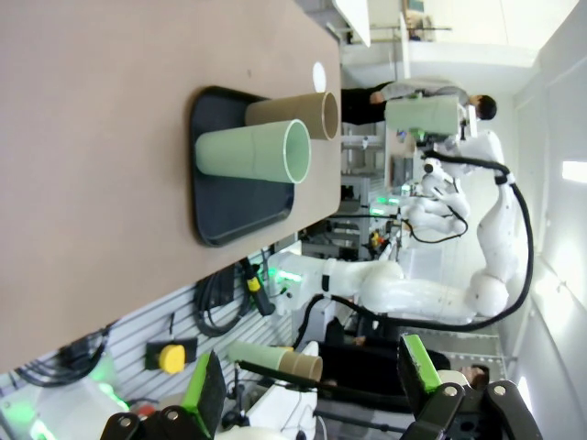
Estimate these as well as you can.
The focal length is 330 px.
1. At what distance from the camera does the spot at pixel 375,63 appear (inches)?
142.9 inches
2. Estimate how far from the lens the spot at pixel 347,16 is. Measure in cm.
114.9 centimetres
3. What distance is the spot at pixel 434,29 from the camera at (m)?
3.489 metres
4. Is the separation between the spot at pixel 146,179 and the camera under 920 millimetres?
yes
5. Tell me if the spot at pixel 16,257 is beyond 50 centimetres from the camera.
no
